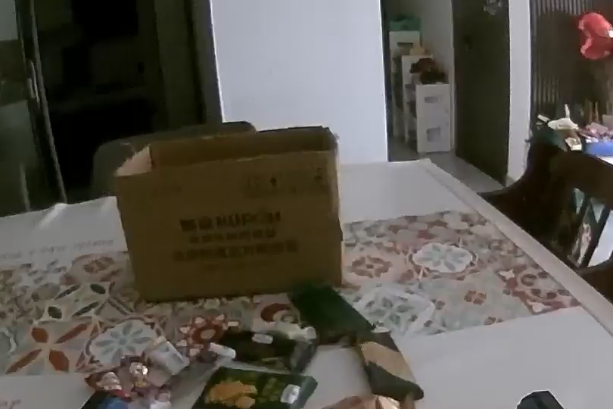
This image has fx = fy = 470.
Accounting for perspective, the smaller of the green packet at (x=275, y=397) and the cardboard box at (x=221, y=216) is the green packet.
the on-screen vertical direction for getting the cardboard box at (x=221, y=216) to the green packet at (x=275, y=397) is down
